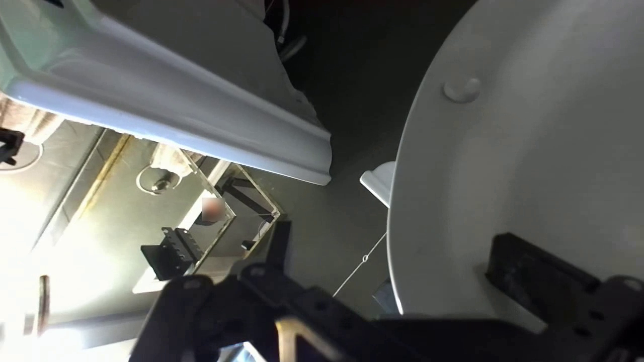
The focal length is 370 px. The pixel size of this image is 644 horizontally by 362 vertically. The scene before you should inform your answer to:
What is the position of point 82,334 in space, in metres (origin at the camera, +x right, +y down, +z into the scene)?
(-1.036, 0.652, 1.584)

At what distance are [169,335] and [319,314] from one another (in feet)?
0.116

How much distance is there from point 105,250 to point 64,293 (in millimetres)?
219

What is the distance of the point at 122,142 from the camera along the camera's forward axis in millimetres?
1113

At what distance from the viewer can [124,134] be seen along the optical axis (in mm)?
1100

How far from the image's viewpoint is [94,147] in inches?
45.72

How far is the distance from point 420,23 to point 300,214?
17.05 inches

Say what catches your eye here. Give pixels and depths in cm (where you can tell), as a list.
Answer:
- white sink (202,110): 49.7 cm
- small round bumper (462,90)

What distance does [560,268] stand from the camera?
0.388ft

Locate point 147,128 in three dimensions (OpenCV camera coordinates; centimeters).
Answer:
(-20.5, -6.2, 42.7)

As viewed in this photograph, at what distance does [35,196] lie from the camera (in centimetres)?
114.5

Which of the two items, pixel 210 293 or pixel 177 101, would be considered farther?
pixel 177 101

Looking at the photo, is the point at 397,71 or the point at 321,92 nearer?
the point at 397,71

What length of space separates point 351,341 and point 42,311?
156.5 cm

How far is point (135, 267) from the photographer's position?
5.233 ft

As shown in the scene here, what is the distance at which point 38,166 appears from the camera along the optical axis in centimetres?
109.0

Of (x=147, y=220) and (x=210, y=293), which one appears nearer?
(x=210, y=293)

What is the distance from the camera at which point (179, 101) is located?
1.535 ft
